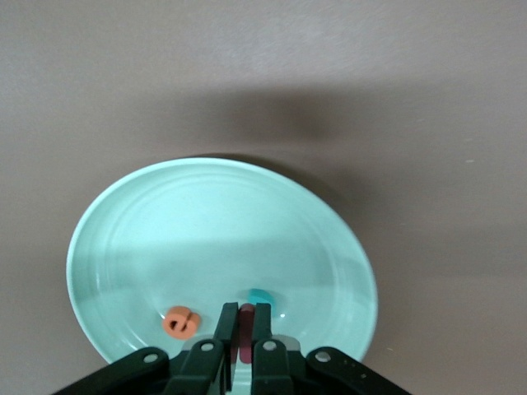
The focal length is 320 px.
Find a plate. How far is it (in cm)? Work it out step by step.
Location: (194, 234)
Edge pixels: (67, 260), (365, 257)
Apparent span = √((365 - 67)² + (260 - 257)²) = 298 px
Actual span ≈ 18.0 cm
Distance = focal length · actual span / apparent span = 320 · 18.0 / 298 = 19.3 cm
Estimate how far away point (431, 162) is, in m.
0.18
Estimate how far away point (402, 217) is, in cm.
19.7
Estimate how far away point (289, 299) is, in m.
0.22
